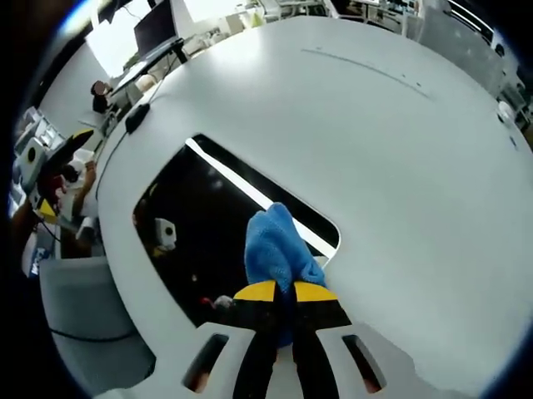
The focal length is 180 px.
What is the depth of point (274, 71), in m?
0.255
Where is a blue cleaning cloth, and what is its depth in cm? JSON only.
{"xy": [278, 255], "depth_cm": 11.6}
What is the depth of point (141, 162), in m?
0.237
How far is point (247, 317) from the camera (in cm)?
6.6
